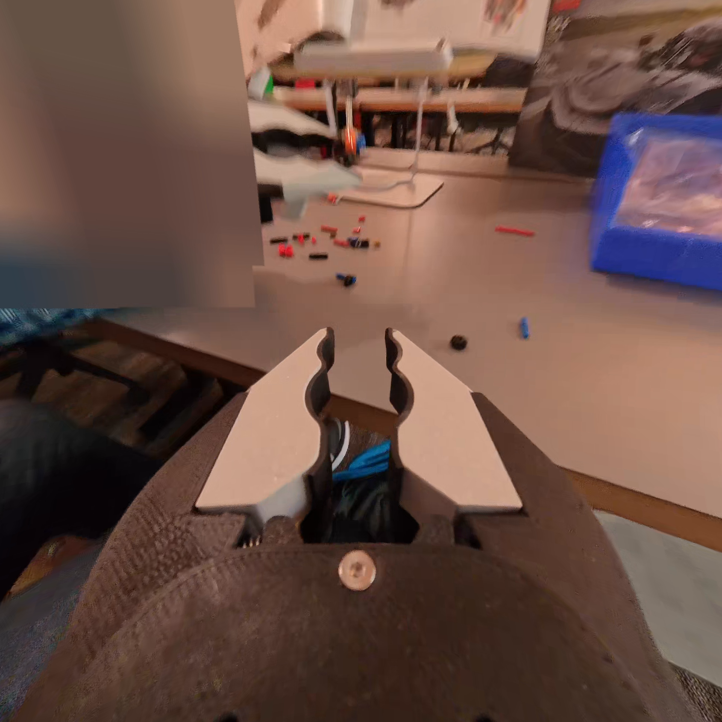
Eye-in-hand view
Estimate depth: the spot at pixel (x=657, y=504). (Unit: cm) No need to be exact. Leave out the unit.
16

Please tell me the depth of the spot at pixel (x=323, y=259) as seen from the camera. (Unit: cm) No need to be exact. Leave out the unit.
36

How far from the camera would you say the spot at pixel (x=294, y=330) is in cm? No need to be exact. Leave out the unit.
27

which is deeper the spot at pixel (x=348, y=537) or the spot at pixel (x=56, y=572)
spot at pixel (x=348, y=537)

